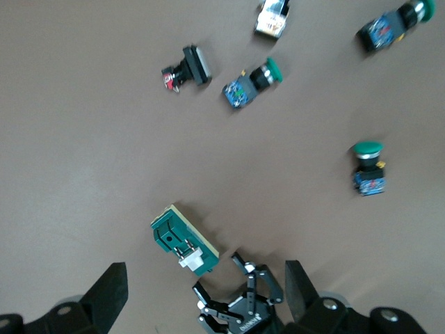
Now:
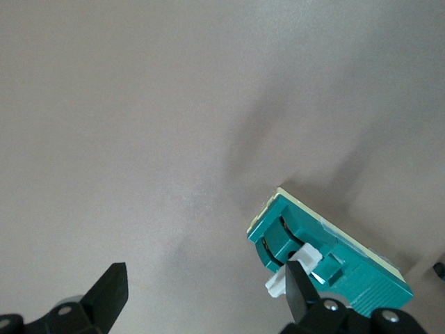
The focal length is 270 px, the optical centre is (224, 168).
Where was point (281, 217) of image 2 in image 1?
[168, 220]
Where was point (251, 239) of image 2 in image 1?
[152, 227]
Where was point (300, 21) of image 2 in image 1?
[198, 133]
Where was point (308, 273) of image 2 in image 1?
[173, 247]
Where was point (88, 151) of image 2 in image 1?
[67, 159]
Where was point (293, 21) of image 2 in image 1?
[195, 131]
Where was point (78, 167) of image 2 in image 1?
[57, 166]
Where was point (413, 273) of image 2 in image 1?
[224, 255]
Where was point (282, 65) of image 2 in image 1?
[186, 149]
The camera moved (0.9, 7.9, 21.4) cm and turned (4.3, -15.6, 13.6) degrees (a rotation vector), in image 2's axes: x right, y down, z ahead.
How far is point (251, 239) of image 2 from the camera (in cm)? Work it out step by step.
In image 1: (152, 227)
Lens distortion: small
Corrected for the turn = (152, 227) rotated by (-4.3, 15.6, -13.6) degrees = (244, 253)
Parallax in y = 253 - 239 = 14 px
Pixels from centre = 253 - 168 = 85 px
Depth = (focal length * move down - pixels from centre * move ahead) / parallax = (270 * 7.9 - 85 * 21.4) / 14 = (2133 - 1819) / 14 = 314 / 14 = 22.4 cm
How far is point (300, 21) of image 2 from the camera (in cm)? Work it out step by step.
In image 1: (198, 133)
Lens distortion: small
Corrected for the turn = (198, 133) rotated by (-4.3, 15.6, -13.6) degrees = (266, 152)
Parallax in y = 152 - 21 = 131 px
Pixels from centre = 152 - 168 = -16 px
Depth = (focal length * move down - pixels from centre * move ahead) / parallax = (270 * 7.9 - (-16) * 21.4) / 131 = (2133 - (-342.4)) / 131 = 2475.4 / 131 = 18.9 cm
